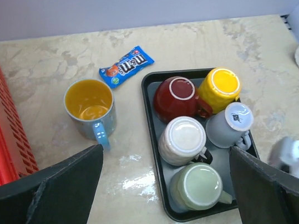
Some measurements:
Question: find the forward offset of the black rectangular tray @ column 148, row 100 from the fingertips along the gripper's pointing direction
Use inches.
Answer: Around 11.5 in.

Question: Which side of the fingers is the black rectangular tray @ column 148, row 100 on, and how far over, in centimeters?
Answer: 5.9 cm left.

